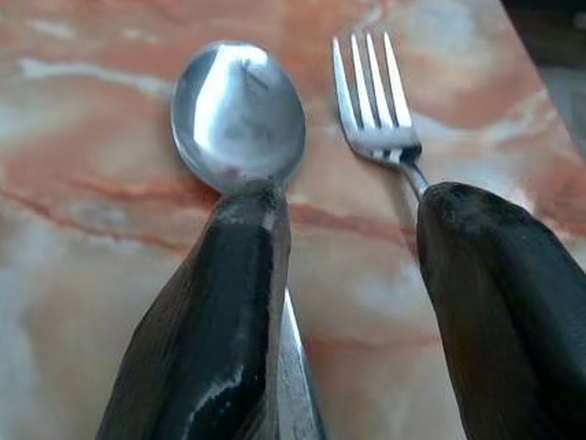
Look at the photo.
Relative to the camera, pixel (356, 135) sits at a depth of 18.0 cm.
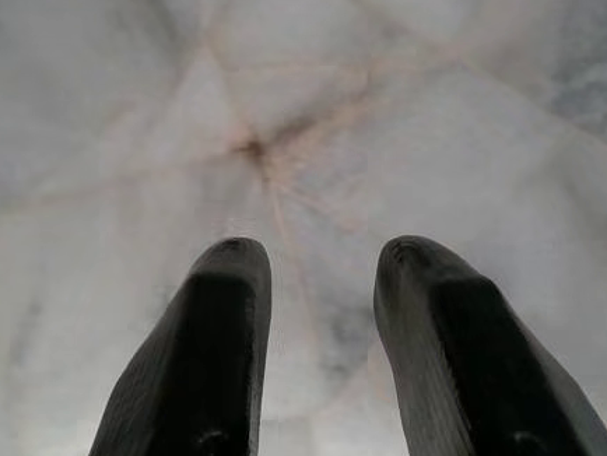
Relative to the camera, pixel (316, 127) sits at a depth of 67.6 cm.
